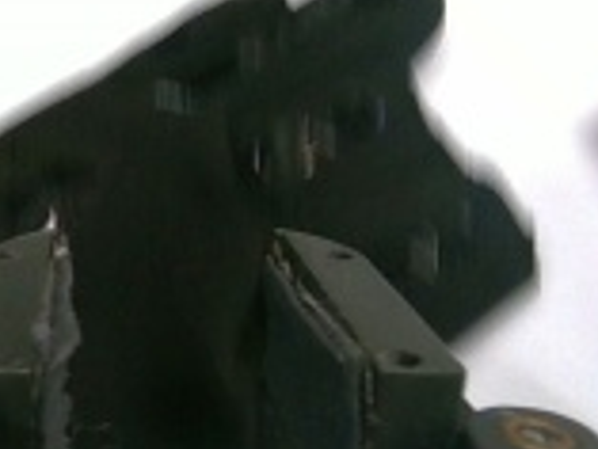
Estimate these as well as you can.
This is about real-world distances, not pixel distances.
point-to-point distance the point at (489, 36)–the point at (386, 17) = 2.6 centimetres
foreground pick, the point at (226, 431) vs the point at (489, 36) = the point at (226, 431)
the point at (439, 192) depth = 18.5 centimetres
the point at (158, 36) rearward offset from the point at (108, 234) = 4.1 centimetres
